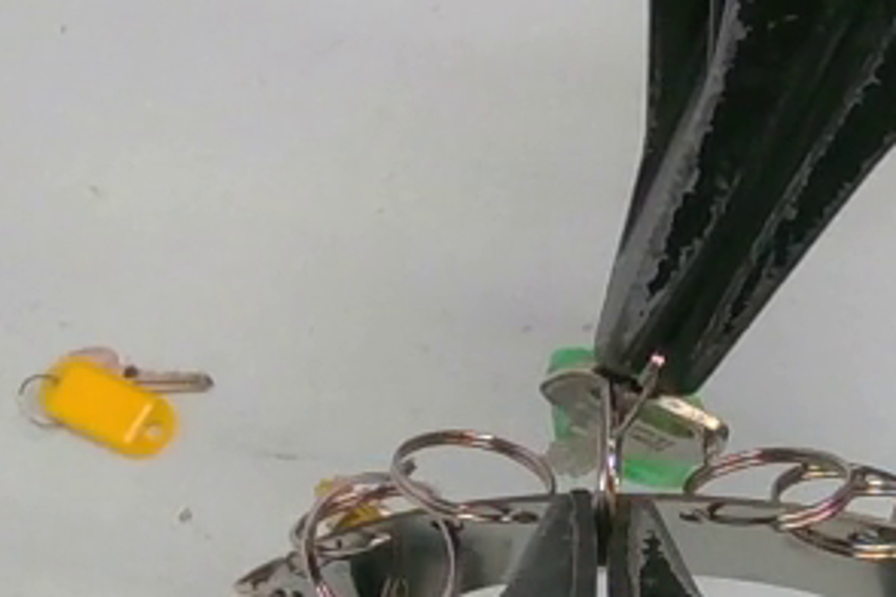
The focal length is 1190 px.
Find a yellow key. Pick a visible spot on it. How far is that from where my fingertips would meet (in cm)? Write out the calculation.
Where the fingertips would meet: at (602, 531), depth ~ 14.9 cm
Yellow key: at (89, 397), depth ~ 39.3 cm
Forward = object depth - fingertip depth = 39.3 - 14.9 = 24.4 cm
Right of the fingertips ~ -17.3 cm
Down from the fingertips ~ -1.5 cm
Total distance = sqrt(forward**2 + right**2 + down**2) = sqrt(24.4**2 + (-17.3)**2 + (-1.5)**2) = 29.9 cm
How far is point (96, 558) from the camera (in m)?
0.38
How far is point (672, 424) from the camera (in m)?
0.16
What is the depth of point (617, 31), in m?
0.46
